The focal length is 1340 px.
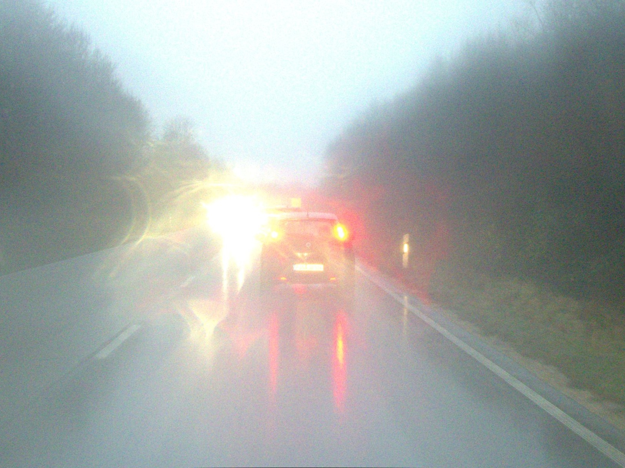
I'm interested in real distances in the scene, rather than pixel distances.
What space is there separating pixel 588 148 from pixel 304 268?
34.0ft

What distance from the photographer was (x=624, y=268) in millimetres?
28353

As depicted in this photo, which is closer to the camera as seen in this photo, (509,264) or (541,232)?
(541,232)

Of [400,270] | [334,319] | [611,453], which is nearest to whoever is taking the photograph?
[611,453]

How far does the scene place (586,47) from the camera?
150 feet

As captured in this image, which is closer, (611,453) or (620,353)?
(611,453)

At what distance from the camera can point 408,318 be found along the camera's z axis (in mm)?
31307

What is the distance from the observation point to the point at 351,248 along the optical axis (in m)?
22.6

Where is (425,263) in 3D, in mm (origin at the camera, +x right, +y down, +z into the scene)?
(2628, 685, 31226)

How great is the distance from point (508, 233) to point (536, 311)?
763 inches

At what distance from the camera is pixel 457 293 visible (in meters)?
23.3

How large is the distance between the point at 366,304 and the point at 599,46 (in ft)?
86.6

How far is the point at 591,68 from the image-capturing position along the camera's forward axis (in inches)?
1822

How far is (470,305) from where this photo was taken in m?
20.8

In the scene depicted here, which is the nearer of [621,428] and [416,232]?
[621,428]

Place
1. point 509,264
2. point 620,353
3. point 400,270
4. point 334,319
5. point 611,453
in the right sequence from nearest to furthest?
point 611,453 < point 620,353 < point 334,319 < point 400,270 < point 509,264

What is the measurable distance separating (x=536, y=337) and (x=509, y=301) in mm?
5542

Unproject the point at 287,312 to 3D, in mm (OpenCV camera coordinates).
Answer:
(-423, 1312, 22457)

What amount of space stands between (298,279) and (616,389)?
37.7 feet

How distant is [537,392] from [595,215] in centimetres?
1942

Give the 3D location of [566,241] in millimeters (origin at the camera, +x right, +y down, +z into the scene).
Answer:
(5938, 175, 31319)

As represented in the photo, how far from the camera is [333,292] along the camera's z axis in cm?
2239

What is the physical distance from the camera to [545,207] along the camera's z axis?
3689 centimetres
